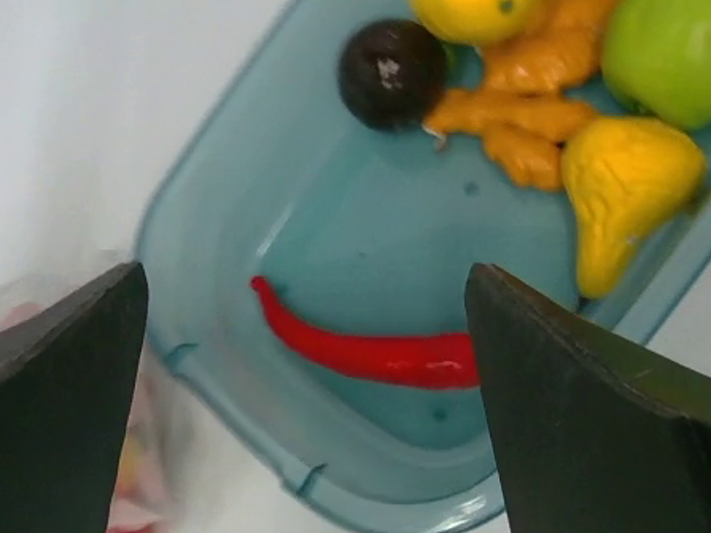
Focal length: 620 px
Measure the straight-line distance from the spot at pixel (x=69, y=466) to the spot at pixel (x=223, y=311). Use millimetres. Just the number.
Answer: 296
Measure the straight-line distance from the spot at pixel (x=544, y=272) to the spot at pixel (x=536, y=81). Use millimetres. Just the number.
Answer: 106
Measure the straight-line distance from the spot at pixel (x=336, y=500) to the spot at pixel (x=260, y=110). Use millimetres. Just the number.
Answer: 236
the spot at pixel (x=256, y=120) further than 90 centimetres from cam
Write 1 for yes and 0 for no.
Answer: 0
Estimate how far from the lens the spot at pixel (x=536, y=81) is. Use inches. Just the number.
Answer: 13.6
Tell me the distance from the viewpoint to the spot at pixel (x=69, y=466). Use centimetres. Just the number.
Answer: 9.8
